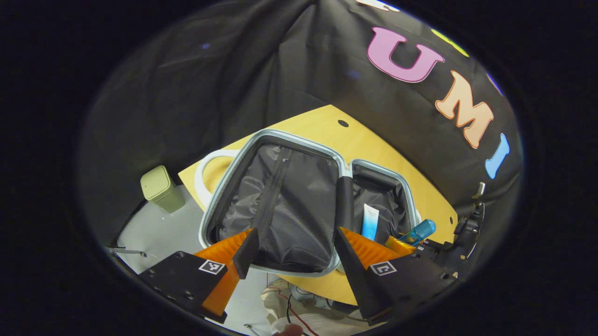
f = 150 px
For my depth test, please say which of the open suitcase at (261, 144) and the spot at pixel (420, 178) is the farther object. Answer: The spot at pixel (420, 178).
Please estimate how far the open suitcase at (261, 144) lies from the spot at pixel (321, 271). Answer: Approximately 302 mm.
whats closer to the camera the spot at pixel (292, 215) or the spot at pixel (203, 119) Answer: The spot at pixel (292, 215).
Which one's nearer, the spot at pixel (306, 229) or the spot at pixel (291, 176)? Answer: The spot at pixel (306, 229).
the spot at pixel (321, 271) or the spot at pixel (224, 137) nearer to camera Answer: The spot at pixel (321, 271).
How far is it from the spot at pixel (224, 137) over to the spot at pixel (203, 119)? Answer: Approximately 240 mm.
